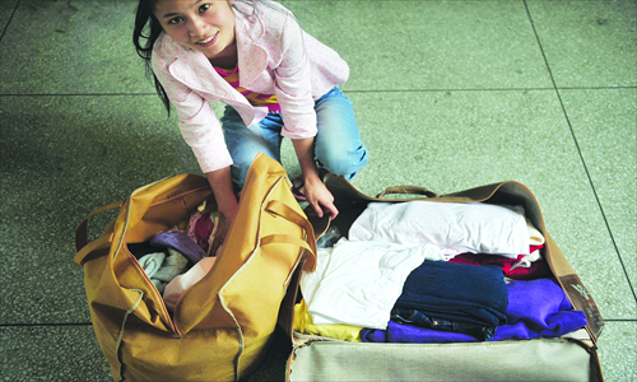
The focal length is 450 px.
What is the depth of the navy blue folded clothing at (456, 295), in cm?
95.6
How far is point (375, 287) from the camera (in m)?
0.991
